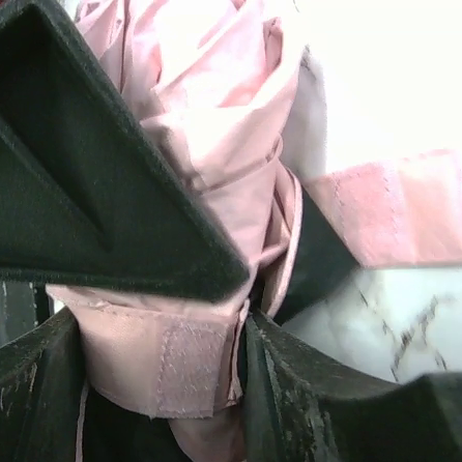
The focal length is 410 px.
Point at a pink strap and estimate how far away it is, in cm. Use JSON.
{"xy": [398, 212], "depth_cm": 11.5}
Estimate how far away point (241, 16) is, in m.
0.104
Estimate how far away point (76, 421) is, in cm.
11.8
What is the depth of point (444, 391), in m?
0.036
